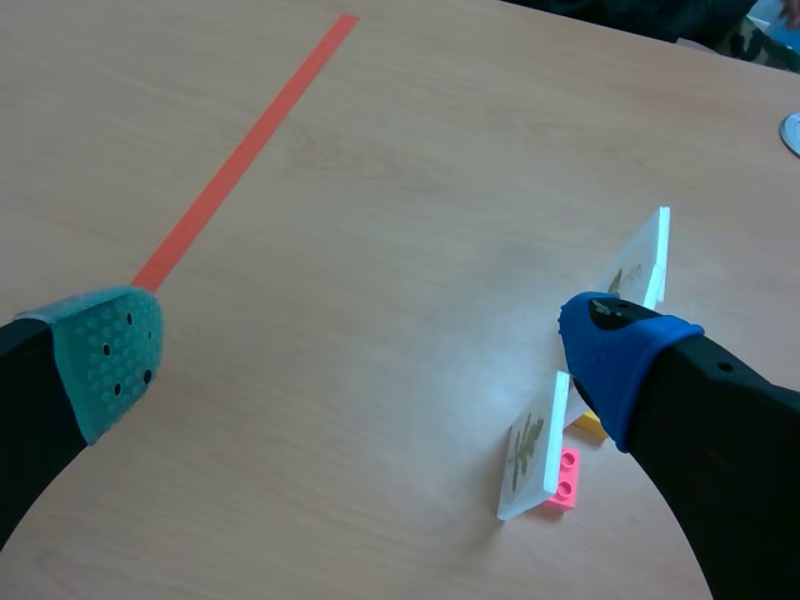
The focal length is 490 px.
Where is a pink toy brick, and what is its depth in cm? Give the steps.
Position in the image: (570, 469)
Opposite edges: (556, 509), (578, 450)
Apparent span = sqrt((578 - 556)**2 + (509 - 450)**2) = 63 px
Real span ~ 3.5 cm
Depth = focal length * real span / apparent span = 490 * 3.5 / 63 = 27.2 cm
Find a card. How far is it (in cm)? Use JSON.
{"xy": [538, 430], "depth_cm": 23.2}
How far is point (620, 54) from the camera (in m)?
0.503
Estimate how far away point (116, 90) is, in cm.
44.5
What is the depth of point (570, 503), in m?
0.270
